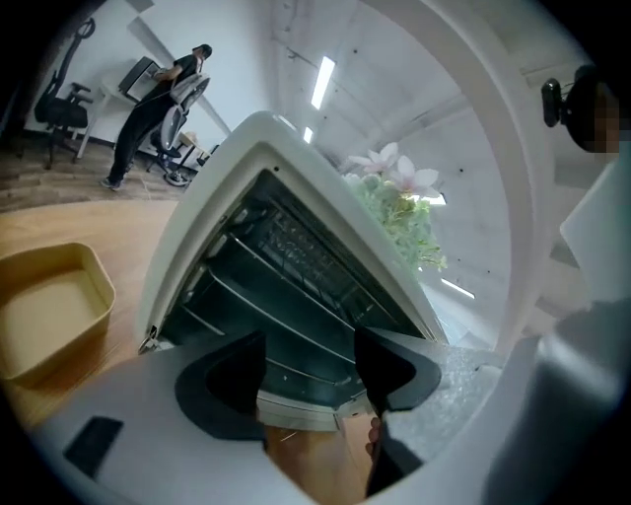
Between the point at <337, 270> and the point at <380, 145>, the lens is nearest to the point at <337, 270>.
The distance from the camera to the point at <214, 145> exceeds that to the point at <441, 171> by 0.66 meters.
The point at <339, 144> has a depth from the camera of 3.51 meters.
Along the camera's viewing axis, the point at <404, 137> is 2.07 meters out.
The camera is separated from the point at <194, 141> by 2.01 meters.
